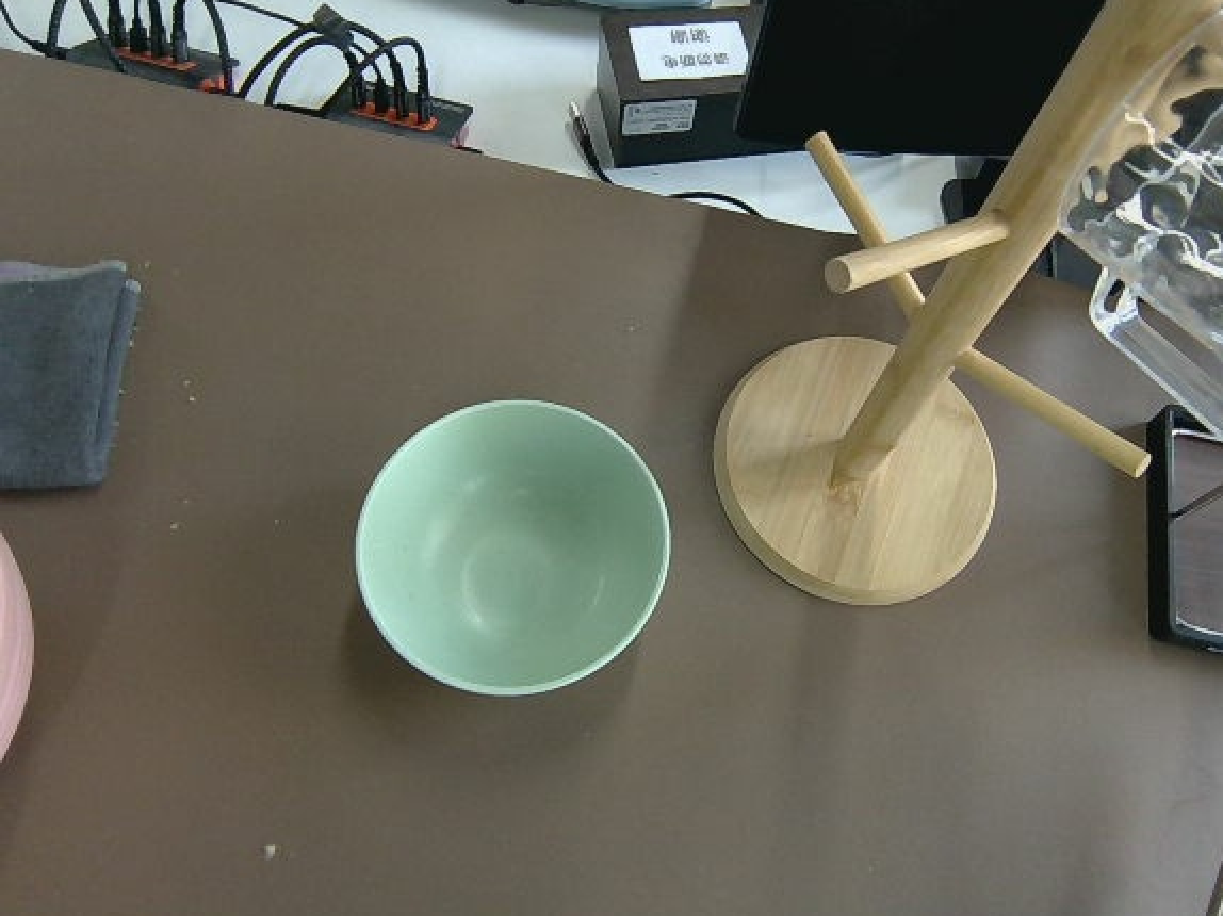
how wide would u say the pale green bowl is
5.2 inches

